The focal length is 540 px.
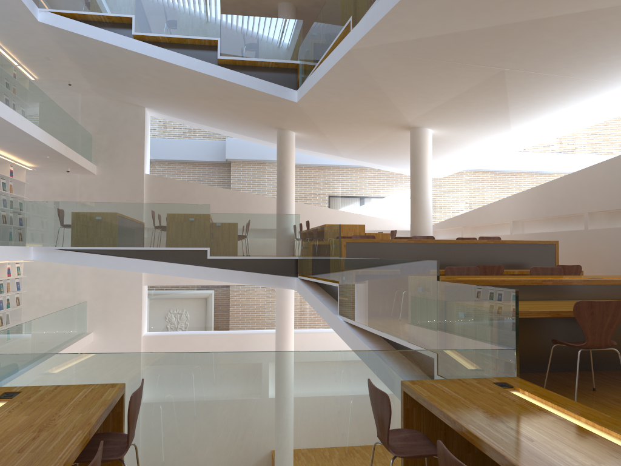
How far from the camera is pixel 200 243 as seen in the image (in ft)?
31.0

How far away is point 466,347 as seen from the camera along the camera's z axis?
13.1 feet

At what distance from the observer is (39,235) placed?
9.04m

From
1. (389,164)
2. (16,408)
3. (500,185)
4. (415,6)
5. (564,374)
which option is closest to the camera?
(16,408)

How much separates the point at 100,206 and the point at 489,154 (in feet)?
26.0

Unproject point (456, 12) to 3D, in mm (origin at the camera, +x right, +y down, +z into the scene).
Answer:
(1474, -2218, 5411)

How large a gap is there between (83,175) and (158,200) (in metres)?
1.89

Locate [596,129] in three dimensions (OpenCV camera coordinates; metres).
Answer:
(4.39, -1.59, 8.26)

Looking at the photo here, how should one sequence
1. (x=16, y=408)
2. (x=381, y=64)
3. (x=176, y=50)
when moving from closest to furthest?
(x=16, y=408), (x=381, y=64), (x=176, y=50)

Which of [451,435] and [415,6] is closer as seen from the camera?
[451,435]

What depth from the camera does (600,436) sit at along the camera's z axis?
7.44 feet

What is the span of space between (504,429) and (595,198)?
22.4ft

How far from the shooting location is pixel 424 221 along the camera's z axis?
10362mm

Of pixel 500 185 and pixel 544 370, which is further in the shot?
pixel 500 185

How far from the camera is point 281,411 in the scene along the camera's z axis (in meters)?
3.26

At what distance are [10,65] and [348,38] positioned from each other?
5330 millimetres

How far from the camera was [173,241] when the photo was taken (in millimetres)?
9378

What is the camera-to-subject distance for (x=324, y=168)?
14663 millimetres

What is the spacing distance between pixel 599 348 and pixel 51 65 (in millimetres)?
11553

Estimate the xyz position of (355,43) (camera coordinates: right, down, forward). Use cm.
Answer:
(54, -229, 649)

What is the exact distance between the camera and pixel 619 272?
7578 millimetres

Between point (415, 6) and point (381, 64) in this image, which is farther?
point (381, 64)

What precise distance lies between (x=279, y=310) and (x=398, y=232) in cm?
450
